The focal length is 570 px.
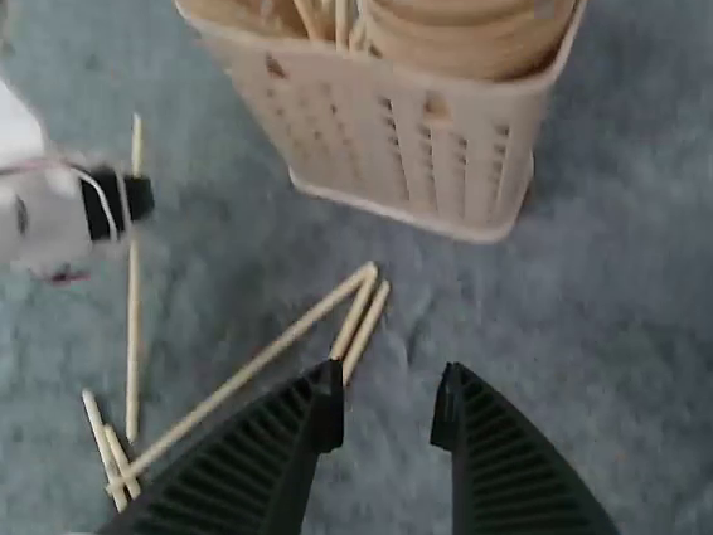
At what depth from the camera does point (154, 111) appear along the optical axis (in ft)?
1.320

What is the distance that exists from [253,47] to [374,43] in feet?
0.166

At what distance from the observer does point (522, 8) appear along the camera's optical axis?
0.582ft

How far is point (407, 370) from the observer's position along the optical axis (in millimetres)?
313

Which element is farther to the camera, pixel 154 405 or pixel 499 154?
pixel 154 405

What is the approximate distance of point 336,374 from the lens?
122mm

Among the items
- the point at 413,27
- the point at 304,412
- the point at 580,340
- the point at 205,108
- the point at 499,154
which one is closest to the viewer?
the point at 304,412

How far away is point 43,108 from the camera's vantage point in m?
0.419

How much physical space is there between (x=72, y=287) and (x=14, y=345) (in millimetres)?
49

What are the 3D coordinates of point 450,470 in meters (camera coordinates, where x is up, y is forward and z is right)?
(-0.106, 0.293, 0.049)

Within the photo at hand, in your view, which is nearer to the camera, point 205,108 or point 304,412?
point 304,412

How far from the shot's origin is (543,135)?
1.129 feet

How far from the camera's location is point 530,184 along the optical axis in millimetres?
335

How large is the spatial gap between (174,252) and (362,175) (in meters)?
0.133

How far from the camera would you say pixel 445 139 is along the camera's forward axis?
240 mm

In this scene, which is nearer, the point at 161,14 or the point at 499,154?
the point at 499,154

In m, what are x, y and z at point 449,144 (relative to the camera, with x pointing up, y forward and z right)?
(0.053, 0.243, 0.040)

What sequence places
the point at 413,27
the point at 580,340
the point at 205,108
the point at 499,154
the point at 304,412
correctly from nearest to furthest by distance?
the point at 304,412
the point at 413,27
the point at 499,154
the point at 580,340
the point at 205,108

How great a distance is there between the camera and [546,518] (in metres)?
0.083

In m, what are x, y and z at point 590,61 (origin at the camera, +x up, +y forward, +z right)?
(0.130, 0.355, 0.147)

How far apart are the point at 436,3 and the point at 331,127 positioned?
0.101m

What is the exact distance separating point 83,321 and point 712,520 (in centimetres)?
36.3

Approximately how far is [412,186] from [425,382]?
0.351 feet
